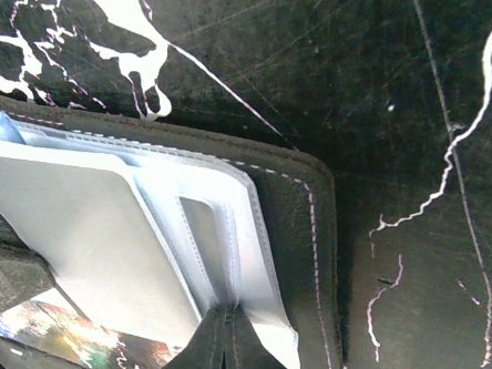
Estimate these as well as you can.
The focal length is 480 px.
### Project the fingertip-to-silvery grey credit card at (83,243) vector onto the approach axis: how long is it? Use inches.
0.2

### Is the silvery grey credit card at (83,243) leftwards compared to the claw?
Yep

